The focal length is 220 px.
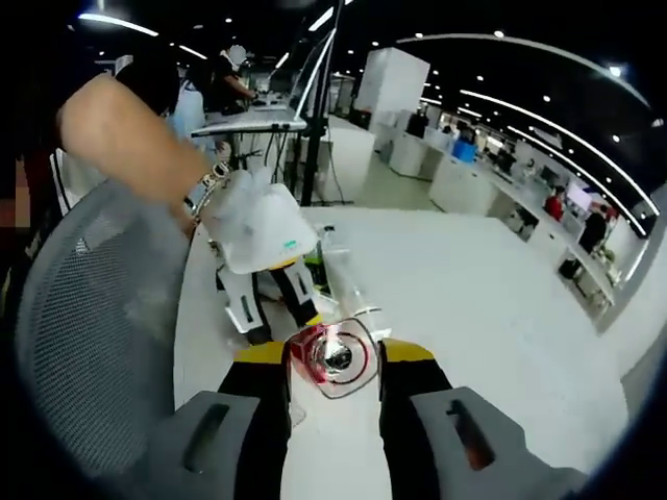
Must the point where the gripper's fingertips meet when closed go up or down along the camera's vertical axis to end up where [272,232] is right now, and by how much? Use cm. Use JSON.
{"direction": "up", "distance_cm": 6.4}

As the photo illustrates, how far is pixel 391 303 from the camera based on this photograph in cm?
33.4

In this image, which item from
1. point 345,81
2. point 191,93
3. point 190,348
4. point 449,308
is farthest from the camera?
point 345,81

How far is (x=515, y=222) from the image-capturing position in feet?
8.514

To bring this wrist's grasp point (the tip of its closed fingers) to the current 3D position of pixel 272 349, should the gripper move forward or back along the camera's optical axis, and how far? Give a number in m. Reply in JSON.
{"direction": "back", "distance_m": 0.033}

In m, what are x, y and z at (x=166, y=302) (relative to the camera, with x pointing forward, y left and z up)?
(0.240, 0.244, -0.082)

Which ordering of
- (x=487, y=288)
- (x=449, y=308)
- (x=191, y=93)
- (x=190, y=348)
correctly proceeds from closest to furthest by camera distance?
(x=190, y=348) < (x=449, y=308) < (x=487, y=288) < (x=191, y=93)

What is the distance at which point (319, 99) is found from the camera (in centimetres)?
54.8

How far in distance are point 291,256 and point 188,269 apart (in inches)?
9.97

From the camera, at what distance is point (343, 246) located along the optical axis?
428 mm

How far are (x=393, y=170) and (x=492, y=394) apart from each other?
376.5 centimetres

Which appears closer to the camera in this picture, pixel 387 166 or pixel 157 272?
pixel 157 272

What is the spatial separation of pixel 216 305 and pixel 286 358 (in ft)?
0.746

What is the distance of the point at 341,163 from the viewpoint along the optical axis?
195.8 centimetres

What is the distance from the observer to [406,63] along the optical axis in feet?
9.519

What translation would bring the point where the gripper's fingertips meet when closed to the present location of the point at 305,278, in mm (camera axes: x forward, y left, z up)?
(106, 43, 20)

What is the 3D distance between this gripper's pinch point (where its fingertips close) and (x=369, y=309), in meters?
0.157

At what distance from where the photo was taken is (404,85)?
3.190 meters

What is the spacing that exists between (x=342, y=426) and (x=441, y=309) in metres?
0.254

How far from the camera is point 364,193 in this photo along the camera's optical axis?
2.534 metres

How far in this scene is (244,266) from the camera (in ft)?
0.491

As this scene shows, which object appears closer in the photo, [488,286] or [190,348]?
[190,348]

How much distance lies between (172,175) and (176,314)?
0.616 ft

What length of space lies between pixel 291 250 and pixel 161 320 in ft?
0.781

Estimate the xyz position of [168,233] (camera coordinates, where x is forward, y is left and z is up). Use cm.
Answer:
(28.9, 27.9, 2.0)

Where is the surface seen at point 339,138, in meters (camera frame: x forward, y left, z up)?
(1.800, -0.032, 0.965)

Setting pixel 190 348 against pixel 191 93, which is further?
pixel 191 93
